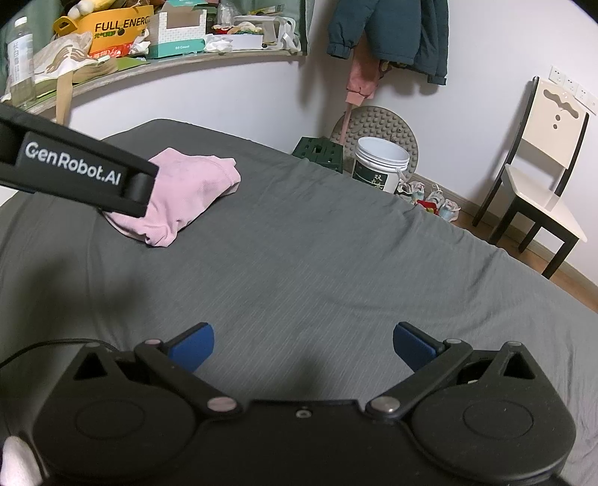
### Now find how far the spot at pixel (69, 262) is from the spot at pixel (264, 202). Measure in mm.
267 mm

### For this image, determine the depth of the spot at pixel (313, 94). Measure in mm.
1222 mm

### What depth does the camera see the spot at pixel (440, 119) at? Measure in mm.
1164 mm

